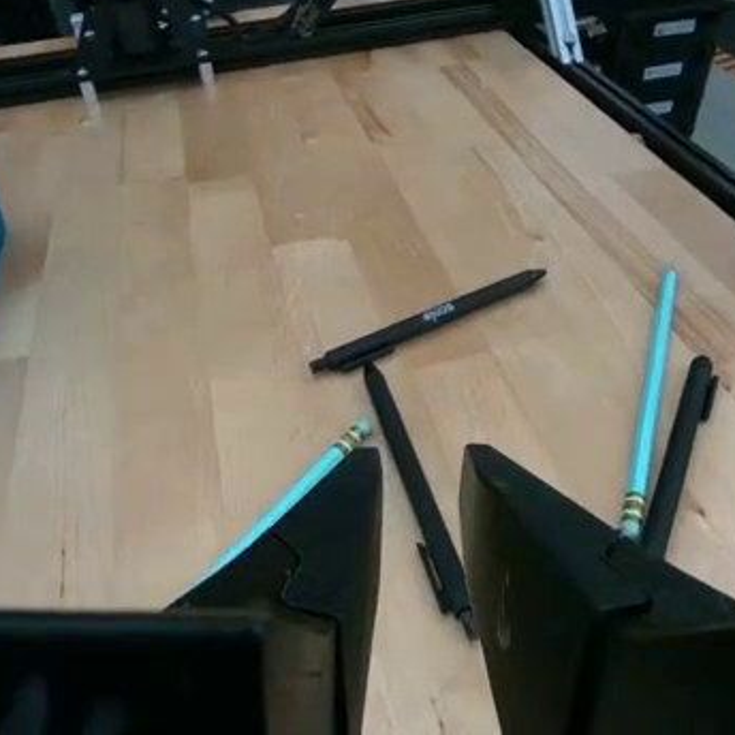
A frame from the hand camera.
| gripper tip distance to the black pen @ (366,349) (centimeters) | 24.0 |
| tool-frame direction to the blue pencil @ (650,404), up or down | down |
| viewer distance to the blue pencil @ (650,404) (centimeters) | 31.1 |
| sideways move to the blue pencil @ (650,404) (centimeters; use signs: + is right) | 12.0 |
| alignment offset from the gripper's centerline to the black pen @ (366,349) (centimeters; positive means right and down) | [-0.8, 6.0] |
